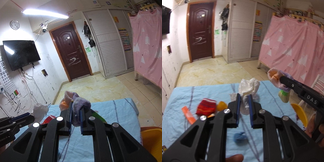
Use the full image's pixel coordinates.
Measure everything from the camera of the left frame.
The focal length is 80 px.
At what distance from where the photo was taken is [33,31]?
149.9 cm

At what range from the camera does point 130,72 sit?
2.01m

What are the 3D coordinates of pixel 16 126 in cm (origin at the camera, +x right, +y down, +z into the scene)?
(-11.2, 8.0, 8.0)

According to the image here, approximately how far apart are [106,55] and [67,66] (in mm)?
1399

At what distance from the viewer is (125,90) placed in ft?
4.72

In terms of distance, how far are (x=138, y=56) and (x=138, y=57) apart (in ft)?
0.05

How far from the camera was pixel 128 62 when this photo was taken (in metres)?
1.99

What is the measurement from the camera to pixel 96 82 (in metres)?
2.20

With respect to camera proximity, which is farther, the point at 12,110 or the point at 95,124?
the point at 12,110

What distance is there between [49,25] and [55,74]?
1.67m

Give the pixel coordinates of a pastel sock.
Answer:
[79, 106]

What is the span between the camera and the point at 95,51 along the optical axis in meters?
2.12

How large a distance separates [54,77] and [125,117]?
7.812ft

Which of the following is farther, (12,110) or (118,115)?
(12,110)

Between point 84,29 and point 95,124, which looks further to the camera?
point 84,29

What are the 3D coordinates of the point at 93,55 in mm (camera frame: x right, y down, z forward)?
(418, -851, 2482)

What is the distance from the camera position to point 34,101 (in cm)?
116.5

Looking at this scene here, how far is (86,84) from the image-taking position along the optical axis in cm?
226.0
